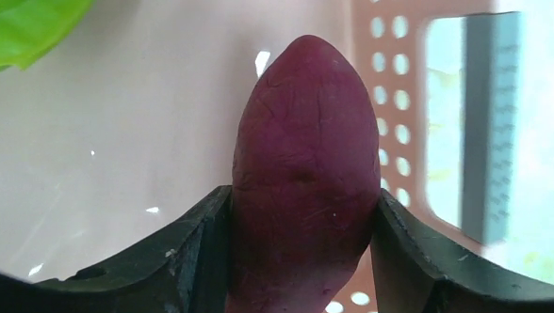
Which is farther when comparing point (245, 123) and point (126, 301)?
point (245, 123)

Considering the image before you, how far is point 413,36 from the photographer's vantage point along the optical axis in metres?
0.152

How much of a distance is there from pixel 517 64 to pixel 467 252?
71mm

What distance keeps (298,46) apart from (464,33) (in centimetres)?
5.6

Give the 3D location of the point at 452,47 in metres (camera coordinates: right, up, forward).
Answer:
(0.095, 0.059, 0.212)

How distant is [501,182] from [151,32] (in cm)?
14.3

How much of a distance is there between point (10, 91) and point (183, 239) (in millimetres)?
107

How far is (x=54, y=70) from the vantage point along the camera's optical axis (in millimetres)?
158

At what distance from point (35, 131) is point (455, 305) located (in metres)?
0.161

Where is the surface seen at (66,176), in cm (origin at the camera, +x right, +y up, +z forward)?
(-8.6, -0.8, 17.0)

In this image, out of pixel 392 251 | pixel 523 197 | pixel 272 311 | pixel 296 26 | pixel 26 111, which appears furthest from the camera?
pixel 523 197

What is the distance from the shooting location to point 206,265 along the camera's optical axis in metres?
0.107

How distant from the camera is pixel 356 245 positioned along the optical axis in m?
0.125

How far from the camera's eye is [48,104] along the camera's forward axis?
0.161 meters

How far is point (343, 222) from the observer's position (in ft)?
0.392

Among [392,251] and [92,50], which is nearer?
[392,251]

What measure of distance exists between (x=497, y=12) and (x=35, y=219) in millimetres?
187

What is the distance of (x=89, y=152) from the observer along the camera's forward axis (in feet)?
0.560

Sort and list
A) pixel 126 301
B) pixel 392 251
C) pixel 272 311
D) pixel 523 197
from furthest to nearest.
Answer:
1. pixel 523 197
2. pixel 272 311
3. pixel 392 251
4. pixel 126 301

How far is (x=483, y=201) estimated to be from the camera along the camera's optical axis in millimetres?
137

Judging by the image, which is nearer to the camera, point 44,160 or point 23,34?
point 23,34

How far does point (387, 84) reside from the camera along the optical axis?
0.173m

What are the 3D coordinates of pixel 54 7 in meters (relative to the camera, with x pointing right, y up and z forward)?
(-0.067, 0.045, 0.125)
